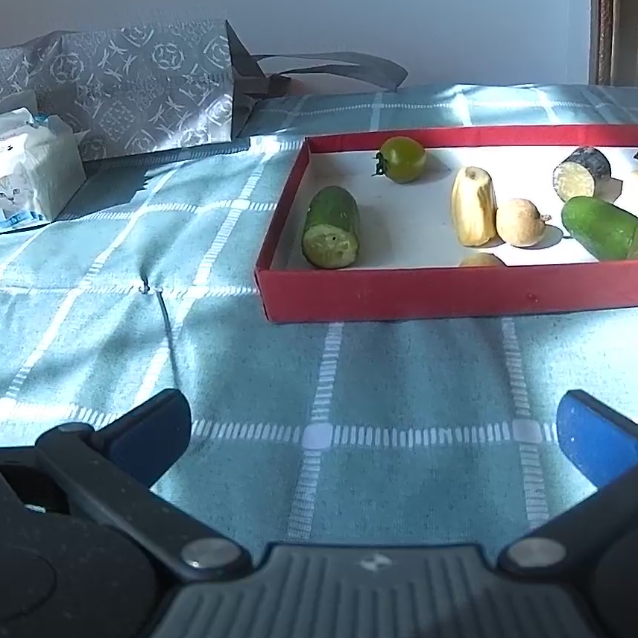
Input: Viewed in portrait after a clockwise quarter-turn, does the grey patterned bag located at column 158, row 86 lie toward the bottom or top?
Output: Top
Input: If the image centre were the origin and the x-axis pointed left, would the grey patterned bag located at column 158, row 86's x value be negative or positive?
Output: Positive
